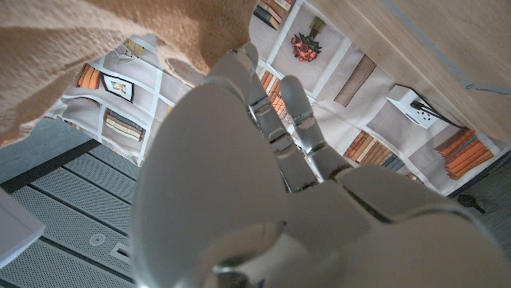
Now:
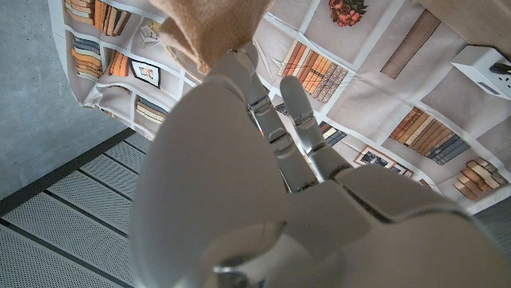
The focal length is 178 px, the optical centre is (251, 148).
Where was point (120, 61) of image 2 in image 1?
[91, 74]
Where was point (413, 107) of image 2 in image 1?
[361, 130]
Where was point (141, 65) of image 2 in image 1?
[114, 79]
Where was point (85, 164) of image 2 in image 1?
[38, 178]
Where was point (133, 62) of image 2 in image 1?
[105, 76]
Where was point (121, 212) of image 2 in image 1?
[80, 232]
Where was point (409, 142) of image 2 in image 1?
[359, 160]
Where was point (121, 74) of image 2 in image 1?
[91, 87]
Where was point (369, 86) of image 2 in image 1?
[325, 112]
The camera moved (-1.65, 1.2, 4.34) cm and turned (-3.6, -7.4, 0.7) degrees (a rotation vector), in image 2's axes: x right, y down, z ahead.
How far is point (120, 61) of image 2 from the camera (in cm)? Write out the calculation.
Same point in image 1: (91, 74)
Lens distortion: small, but non-square pixels can throw off triangulation
Depth: about 67.0 cm
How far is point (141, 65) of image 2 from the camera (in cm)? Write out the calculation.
Same point in image 1: (114, 79)
Lens distortion: small, but non-square pixels can throw off triangulation
Depth: about 66.3 cm
